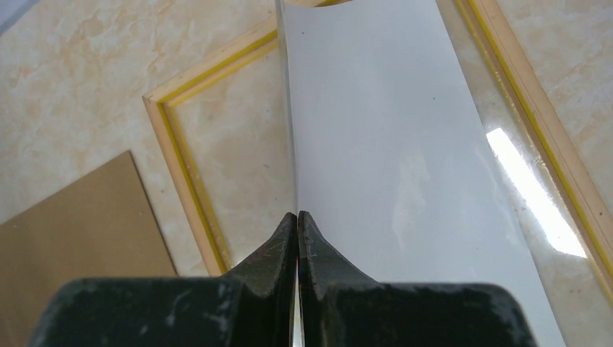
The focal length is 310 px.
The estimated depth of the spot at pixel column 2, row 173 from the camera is 41.4cm.
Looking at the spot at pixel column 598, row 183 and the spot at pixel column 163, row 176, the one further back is the spot at pixel column 163, row 176.
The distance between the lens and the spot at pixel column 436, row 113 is 26.7cm.
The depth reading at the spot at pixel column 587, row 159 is 24.8cm.
